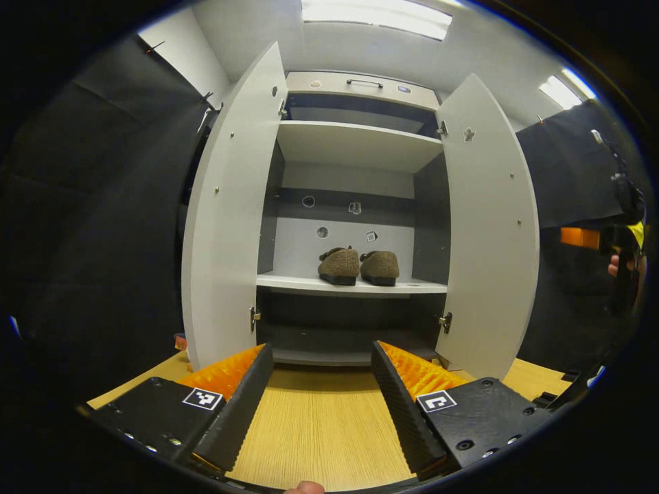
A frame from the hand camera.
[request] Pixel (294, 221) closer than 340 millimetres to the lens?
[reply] no
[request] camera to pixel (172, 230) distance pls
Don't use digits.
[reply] seven hundred sixty-two millimetres
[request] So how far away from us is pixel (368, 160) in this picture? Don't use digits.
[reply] six hundred fifty-six millimetres
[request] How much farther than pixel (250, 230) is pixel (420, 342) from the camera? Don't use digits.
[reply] one hundred forty-two millimetres
